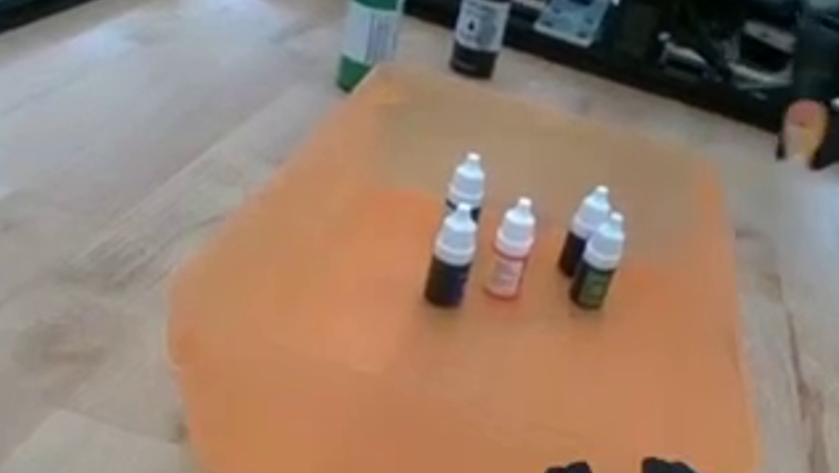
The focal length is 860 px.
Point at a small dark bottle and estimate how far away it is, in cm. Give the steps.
Pixel: (455, 243)
Opposite edges: (440, 307), (465, 206)
Size in pixels = sqrt((465 - 440)^2 + (307 - 206)^2) = 104 px
True size ≈ 4.9 cm
Distance from the camera = focal length * true size / size in pixels = 860 * 4.9 / 104 = 40.5 cm
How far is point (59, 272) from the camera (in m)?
0.35
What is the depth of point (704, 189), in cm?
46.6
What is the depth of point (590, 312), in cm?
43.2
